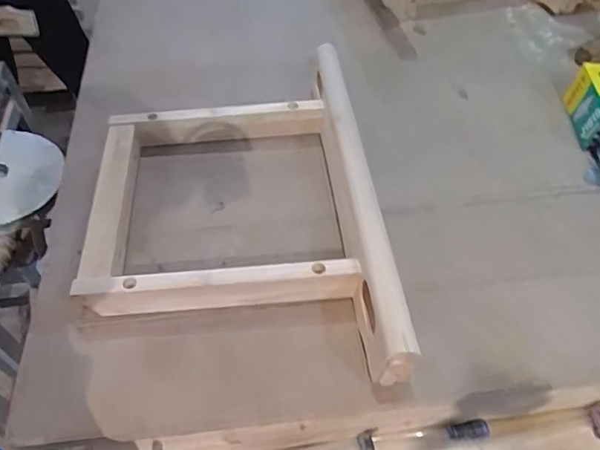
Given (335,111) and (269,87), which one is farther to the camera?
(269,87)

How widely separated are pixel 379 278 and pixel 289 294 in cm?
9.8

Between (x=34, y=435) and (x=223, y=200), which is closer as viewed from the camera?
(x=34, y=435)

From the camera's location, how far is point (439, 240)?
1.934 ft

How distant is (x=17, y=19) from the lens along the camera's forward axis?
1.639 meters

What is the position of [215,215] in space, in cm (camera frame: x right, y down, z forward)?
(-10.7, -1.2, 62.1)

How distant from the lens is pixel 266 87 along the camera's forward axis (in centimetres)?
92.0

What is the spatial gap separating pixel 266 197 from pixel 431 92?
1.040 feet

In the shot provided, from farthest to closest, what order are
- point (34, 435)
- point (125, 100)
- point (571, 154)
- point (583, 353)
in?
1. point (125, 100)
2. point (571, 154)
3. point (583, 353)
4. point (34, 435)

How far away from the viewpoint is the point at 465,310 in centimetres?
54.9

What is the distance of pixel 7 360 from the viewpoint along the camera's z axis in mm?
1279

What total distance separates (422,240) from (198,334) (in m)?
0.277

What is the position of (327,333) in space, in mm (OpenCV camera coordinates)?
(28, 111, 510)

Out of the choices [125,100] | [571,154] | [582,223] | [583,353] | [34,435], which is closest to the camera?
[34,435]

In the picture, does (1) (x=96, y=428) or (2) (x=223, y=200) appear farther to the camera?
(2) (x=223, y=200)

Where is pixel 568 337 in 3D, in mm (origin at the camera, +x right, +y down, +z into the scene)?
(274, 115, 528)

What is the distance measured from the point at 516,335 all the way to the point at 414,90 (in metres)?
0.383

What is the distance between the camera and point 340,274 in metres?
0.504

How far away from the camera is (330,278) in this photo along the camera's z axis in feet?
1.659

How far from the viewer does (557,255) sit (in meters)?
0.579

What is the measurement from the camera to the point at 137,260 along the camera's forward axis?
0.584m

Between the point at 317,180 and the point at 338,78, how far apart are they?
5.22 inches

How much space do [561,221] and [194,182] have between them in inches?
17.87
